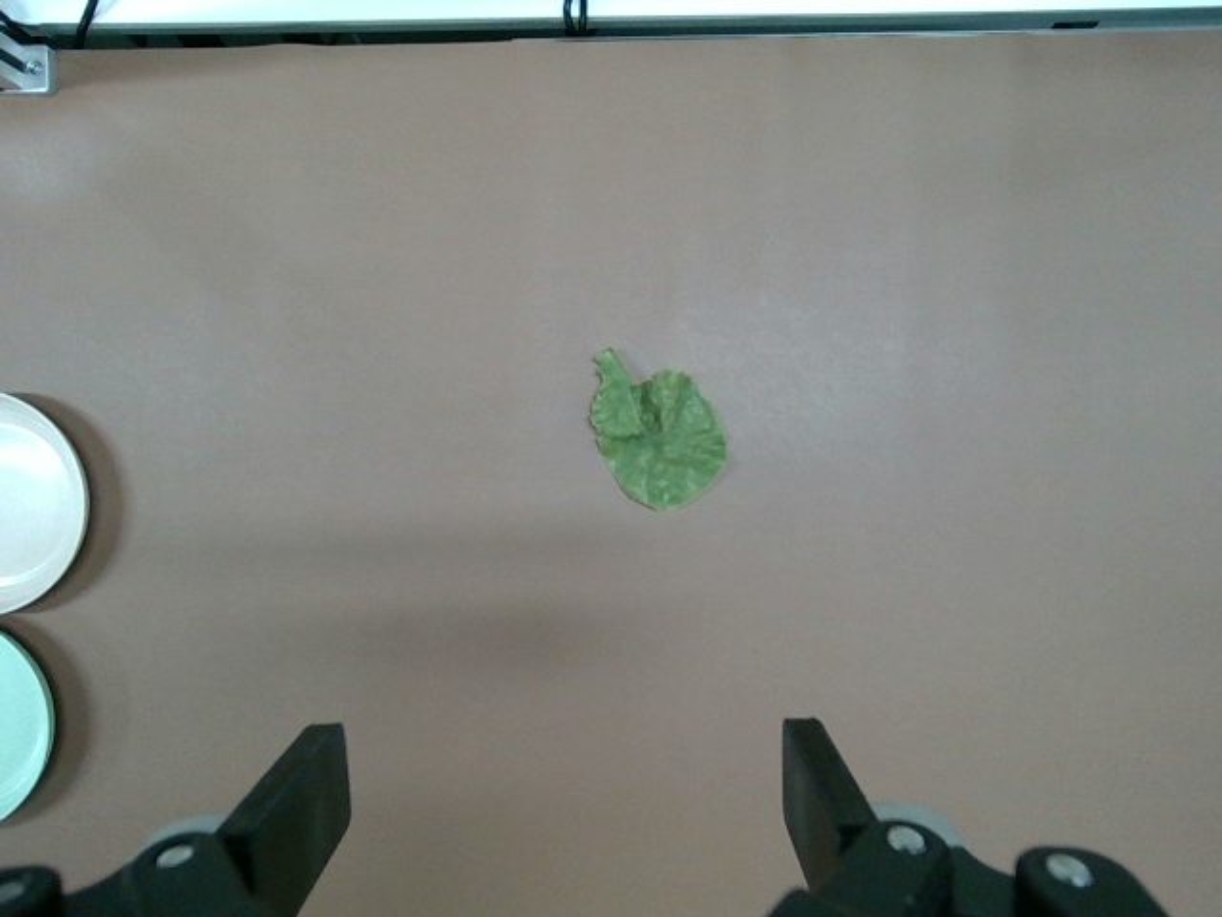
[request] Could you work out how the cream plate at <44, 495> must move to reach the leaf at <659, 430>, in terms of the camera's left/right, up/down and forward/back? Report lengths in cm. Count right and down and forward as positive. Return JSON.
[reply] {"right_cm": 53.9, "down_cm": -5.6, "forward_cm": -1.5}
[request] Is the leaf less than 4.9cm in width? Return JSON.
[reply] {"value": false}
